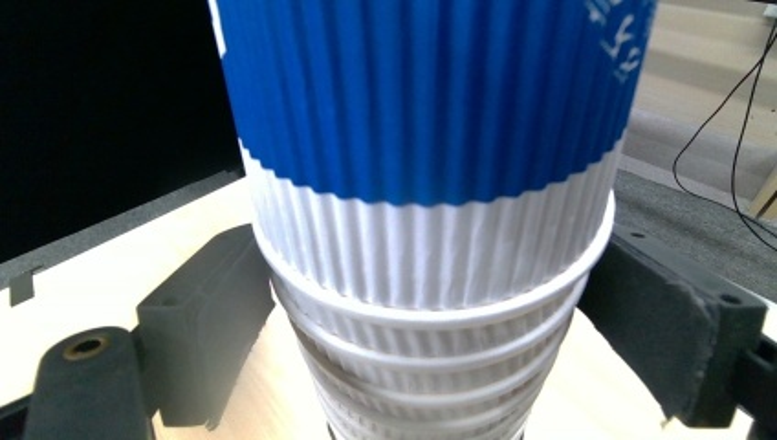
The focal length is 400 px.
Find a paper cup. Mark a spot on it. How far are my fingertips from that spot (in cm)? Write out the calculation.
Where the fingertips would meet: pixel (419, 242), depth ≈ 11.2 cm
Paper cup: pixel (429, 112), depth ≈ 4.3 cm
Forward = object depth - fingertip depth = 4.3 - 11.2 = -6.9 cm
Right of the fingertips ≈ -0.4 cm
Down from the fingertips ≈ -1.8 cm
Straight-line distance = √(forward² + right² + down²) = √((-6.9)² + (-0.4)² + (-1.8)²) = 7.1 cm
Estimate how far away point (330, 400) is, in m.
0.083
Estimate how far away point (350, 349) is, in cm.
6.5
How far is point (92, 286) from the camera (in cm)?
42.6
